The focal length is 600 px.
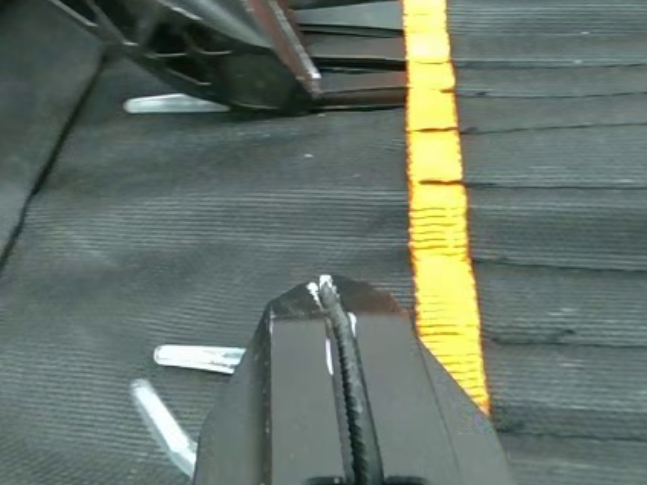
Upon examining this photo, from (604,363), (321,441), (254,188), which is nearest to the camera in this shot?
(321,441)

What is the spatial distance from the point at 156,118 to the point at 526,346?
0.332 feet

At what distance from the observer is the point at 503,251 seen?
113 mm

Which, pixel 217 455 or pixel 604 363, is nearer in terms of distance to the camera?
pixel 217 455

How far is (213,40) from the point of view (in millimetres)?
130

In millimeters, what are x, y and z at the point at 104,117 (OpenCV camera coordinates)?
(-56, -32, 150)

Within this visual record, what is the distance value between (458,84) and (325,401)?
0.103 m

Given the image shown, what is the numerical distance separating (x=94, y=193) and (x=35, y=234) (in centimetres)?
1.5

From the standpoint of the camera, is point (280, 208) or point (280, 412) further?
point (280, 208)

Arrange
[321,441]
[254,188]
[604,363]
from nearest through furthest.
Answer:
[321,441], [604,363], [254,188]

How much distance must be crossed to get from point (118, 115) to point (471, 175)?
0.290ft

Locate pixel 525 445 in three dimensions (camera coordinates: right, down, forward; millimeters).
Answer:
(30, 30, 91)

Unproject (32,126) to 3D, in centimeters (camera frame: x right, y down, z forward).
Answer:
(-7.4, -3.0, 14.5)

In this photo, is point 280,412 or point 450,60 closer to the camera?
point 280,412

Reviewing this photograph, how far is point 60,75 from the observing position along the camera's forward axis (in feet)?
0.507

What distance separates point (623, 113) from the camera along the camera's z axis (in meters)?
0.136

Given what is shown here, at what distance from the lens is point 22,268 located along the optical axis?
0.119 m

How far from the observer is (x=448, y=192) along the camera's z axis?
0.122 meters

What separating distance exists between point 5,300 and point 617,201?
0.120 meters

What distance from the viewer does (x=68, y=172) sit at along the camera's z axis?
13.7cm

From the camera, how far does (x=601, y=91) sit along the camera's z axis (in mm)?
143

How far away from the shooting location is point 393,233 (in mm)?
119
